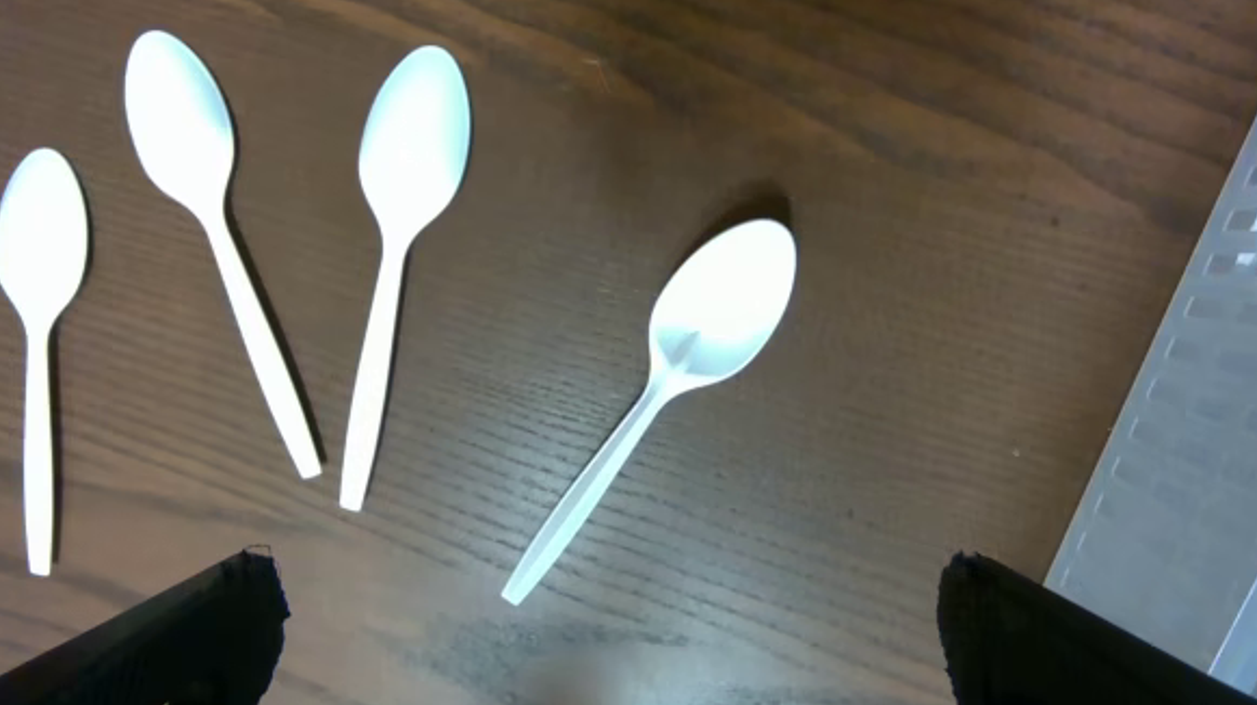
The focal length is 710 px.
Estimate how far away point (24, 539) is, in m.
0.286
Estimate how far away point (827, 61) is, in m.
0.225
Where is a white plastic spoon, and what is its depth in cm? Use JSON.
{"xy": [723, 299], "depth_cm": 22.8}
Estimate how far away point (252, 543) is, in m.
0.274
